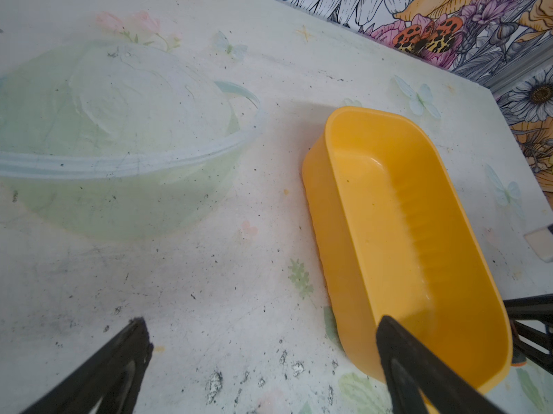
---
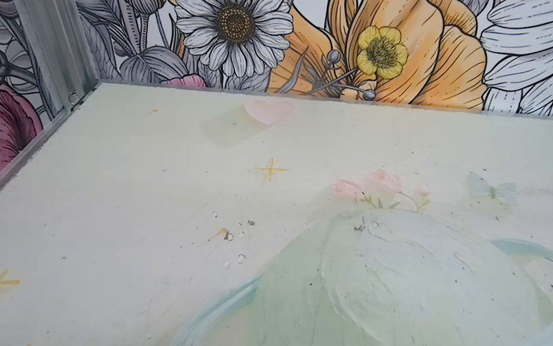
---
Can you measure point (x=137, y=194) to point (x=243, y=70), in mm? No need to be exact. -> Around 212 mm.
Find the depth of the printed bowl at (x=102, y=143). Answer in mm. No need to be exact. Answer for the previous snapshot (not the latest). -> The camera is 191 mm from the printed bowl at (x=102, y=143).
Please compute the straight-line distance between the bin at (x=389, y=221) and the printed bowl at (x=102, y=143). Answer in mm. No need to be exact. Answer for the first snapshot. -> Best guess: 322 mm.
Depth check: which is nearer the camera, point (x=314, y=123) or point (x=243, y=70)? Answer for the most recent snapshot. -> Point (x=314, y=123) is nearer.
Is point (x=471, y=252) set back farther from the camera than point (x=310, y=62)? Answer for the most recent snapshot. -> nope
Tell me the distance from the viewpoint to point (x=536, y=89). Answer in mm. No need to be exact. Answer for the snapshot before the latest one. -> Roughly 605 mm.
